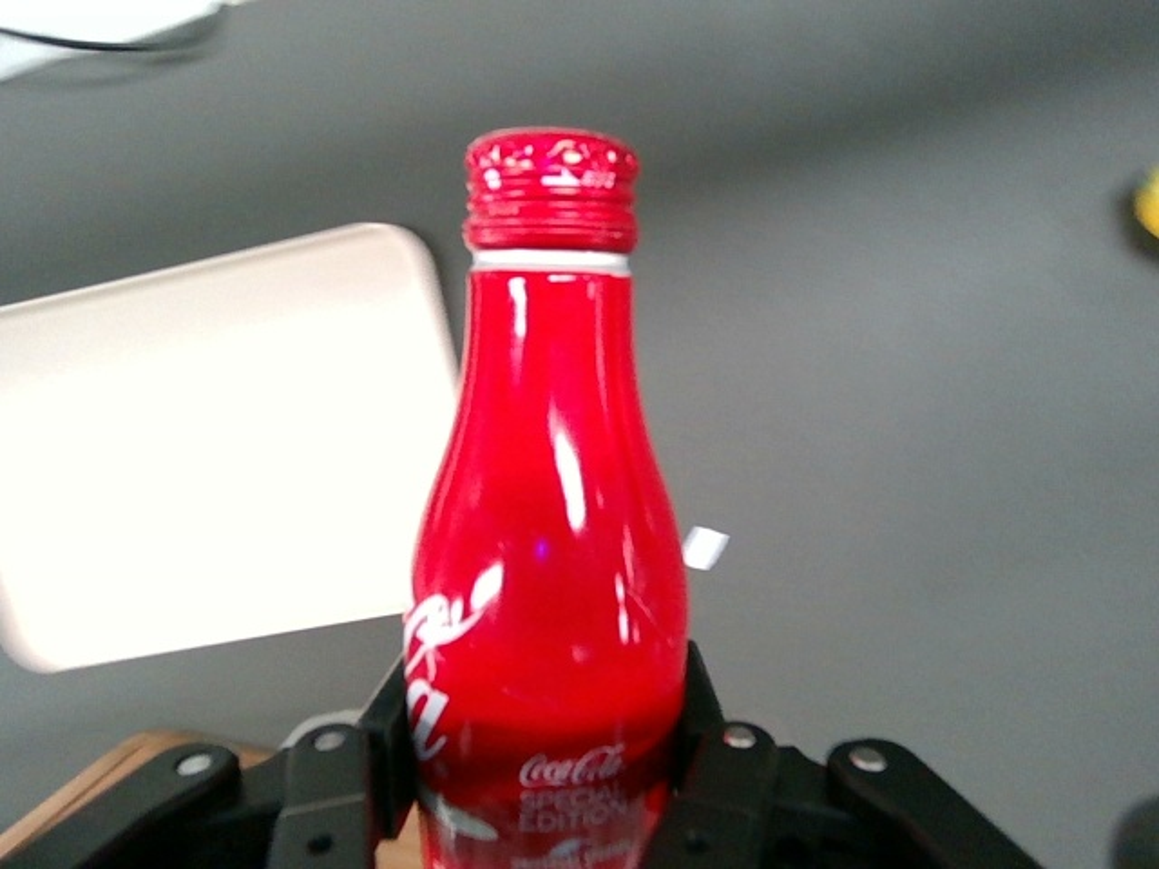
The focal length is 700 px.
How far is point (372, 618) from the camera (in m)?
0.51
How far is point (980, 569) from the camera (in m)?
0.47
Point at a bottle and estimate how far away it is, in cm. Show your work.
Position in the image: (545, 625)
Edges: (430, 498), (667, 498)
Apparent size = 667 − 430 = 237 px
True size ≈ 3.9 cm
Distance = focal length × true size ÷ apparent size = 700 × 3.9 ÷ 237 = 11.5 cm
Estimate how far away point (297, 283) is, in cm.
46.9
